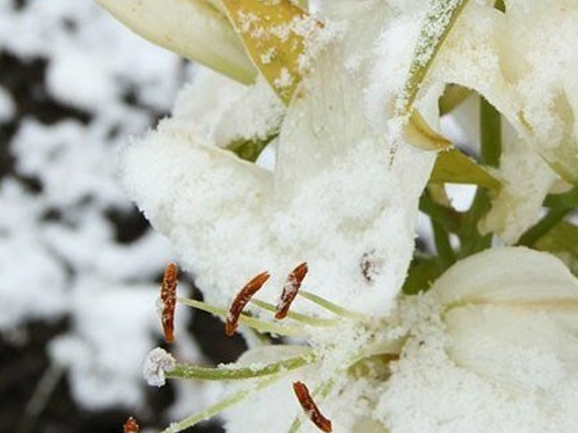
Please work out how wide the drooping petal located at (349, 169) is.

~4.5 centimetres

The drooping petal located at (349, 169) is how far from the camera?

~58.3 centimetres

